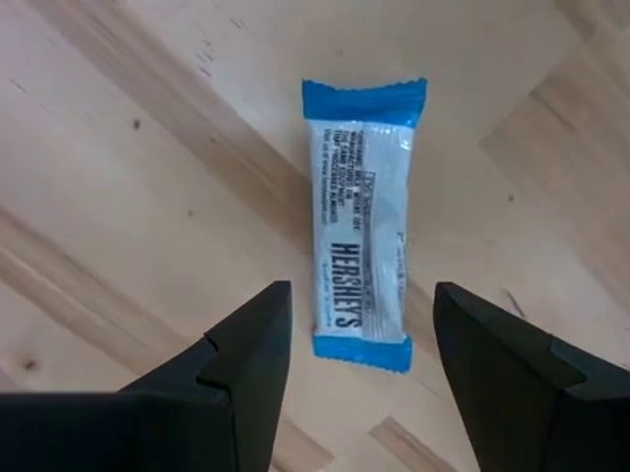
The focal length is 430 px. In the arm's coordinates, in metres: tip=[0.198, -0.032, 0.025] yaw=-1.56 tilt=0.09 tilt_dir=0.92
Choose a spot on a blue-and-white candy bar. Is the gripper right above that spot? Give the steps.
Blue-and-white candy bar: at (362, 256)
Spot straight below the gripper: (373, 271)
Offset right in the image ~ -0.003 m
Offset up in the image ~ 0.005 m
Image right, in the arm's axes = (cos(yaw), sin(yaw)) = (cos(-1.56), sin(-1.56)) = (0.011, -1.000)
Image up, in the arm's axes = (-sin(yaw), cos(yaw)) = (1.000, 0.011)
Move = offset right * image right + offset up * image up = -0.003 * (0.011, -1.000) + 0.005 * (1.000, 0.011) = (0.005, 0.003) m
Target = tip + move = (0.198, -0.032) + (0.005, 0.003) = (0.203, -0.029) m
Length of the move = sqrt(0.005**2 + 0.003**2) = 0.006 m
Lined up (within 0.02 m)? 0.006 < 0.02, so yes
